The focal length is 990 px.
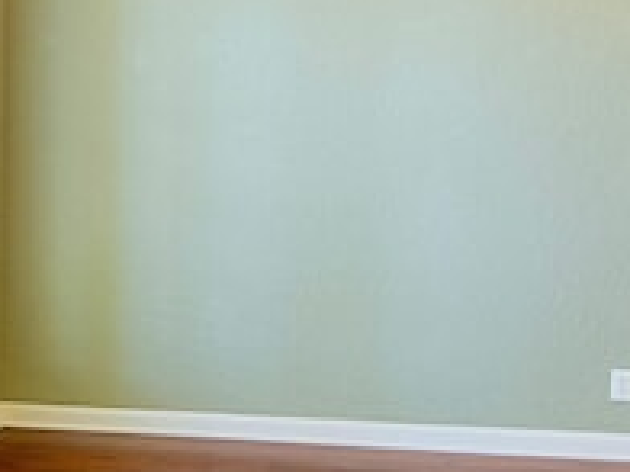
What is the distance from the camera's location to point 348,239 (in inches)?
150

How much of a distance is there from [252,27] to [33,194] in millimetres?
1096

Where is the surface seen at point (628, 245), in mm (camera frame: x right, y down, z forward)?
(1131, 21, 3736)

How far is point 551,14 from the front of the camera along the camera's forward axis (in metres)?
3.62

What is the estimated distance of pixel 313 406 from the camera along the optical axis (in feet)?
12.9

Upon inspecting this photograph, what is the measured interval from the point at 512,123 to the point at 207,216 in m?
1.20

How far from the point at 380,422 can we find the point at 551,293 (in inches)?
31.6

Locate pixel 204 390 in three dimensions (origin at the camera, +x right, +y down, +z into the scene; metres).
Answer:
(-0.44, 0.59, 3.95)

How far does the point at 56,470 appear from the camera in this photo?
11.8 ft

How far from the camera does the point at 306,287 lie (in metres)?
3.86

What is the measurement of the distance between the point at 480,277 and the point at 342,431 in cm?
79

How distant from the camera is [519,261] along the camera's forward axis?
3769 millimetres

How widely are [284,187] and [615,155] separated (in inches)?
48.0

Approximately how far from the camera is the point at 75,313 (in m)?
3.94

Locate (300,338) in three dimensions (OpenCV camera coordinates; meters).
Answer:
(-0.06, 0.38, 3.89)

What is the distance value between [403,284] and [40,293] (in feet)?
4.68

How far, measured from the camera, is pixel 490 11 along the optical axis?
3639 millimetres

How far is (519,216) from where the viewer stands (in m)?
3.74
